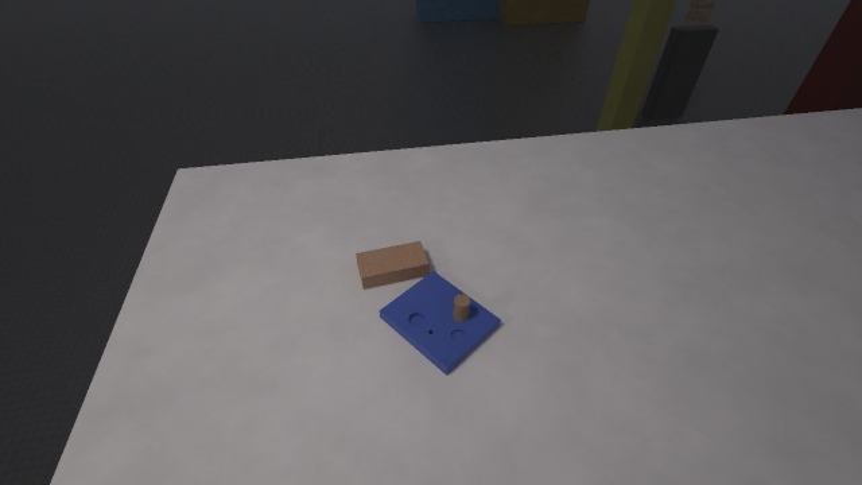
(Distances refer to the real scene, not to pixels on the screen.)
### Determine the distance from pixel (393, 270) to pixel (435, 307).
65 millimetres.

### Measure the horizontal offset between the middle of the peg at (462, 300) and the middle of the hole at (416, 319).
45 millimetres.

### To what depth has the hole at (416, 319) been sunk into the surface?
5 millimetres.

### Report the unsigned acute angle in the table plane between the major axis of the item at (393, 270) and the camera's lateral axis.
17 degrees.

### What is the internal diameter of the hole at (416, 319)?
17 millimetres.

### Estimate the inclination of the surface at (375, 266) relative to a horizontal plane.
1 degree.

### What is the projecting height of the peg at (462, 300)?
25 millimetres.

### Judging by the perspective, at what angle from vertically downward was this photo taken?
47 degrees.

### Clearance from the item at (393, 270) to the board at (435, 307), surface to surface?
5 millimetres.

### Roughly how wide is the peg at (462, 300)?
16 millimetres.

